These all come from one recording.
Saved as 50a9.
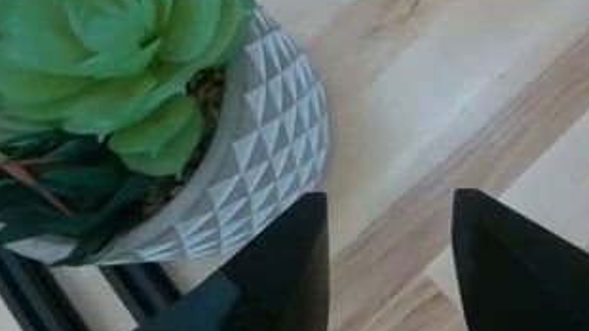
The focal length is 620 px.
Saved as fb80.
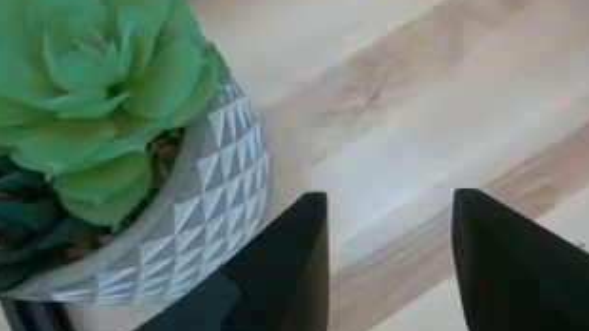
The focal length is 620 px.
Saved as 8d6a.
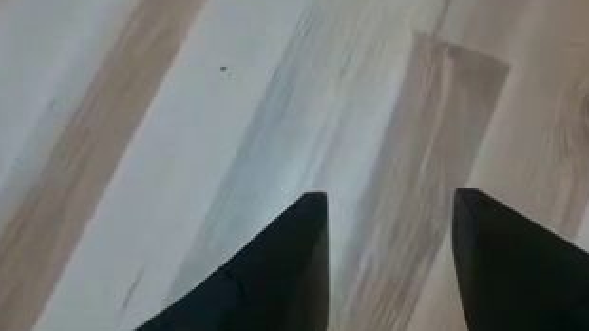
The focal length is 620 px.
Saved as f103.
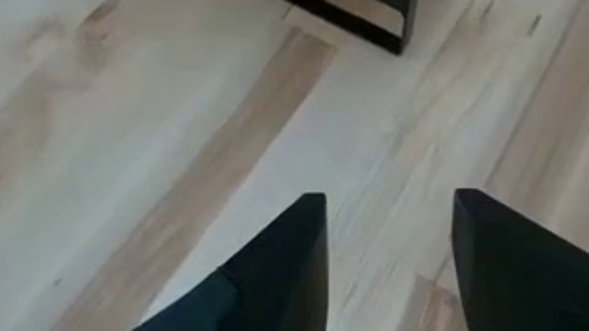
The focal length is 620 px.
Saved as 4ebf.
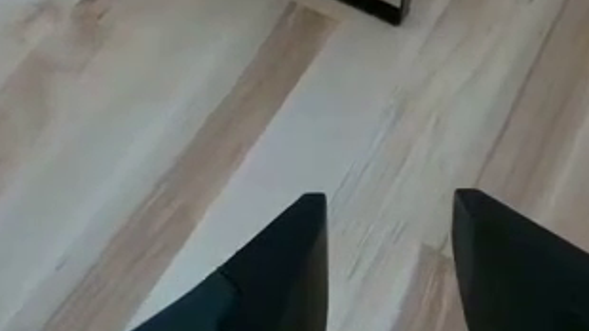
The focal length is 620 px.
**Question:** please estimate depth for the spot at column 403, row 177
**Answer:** ~0.285 meters

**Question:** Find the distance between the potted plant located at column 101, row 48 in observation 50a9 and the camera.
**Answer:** ~0.198 meters

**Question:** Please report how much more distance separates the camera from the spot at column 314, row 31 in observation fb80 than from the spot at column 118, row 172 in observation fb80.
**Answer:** ~0.168 meters

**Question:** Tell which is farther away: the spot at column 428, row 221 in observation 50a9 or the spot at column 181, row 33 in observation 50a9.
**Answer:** the spot at column 428, row 221 in observation 50a9

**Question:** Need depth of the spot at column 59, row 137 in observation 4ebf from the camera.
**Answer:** ~0.307 meters

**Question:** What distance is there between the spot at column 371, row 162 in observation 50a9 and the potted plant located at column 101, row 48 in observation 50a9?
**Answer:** ~0.167 meters

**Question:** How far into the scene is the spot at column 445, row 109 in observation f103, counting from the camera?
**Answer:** ~0.308 meters

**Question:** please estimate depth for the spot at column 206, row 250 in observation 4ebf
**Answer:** ~0.279 meters

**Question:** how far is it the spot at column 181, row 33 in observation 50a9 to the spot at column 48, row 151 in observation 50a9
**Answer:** ~0.054 meters

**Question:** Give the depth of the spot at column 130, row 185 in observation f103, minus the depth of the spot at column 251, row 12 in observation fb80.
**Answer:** -0.070 meters

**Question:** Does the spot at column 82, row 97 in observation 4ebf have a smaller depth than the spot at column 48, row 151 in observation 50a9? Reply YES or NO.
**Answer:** NO

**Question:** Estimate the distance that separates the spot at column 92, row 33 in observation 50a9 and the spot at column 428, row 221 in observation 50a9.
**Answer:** ~0.189 meters

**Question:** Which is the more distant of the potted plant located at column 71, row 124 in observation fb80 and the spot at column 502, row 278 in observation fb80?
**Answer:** the potted plant located at column 71, row 124 in observation fb80

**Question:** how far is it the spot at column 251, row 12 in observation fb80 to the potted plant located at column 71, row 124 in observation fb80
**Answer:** ~0.196 meters

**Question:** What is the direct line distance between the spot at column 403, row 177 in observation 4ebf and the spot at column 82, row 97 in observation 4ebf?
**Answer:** ~0.165 meters

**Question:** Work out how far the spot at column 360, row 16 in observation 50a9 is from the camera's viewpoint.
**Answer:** ~0.336 meters

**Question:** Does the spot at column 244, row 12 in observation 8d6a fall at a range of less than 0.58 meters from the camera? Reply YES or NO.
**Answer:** YES

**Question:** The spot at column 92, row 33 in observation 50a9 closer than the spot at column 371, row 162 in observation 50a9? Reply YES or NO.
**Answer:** YES

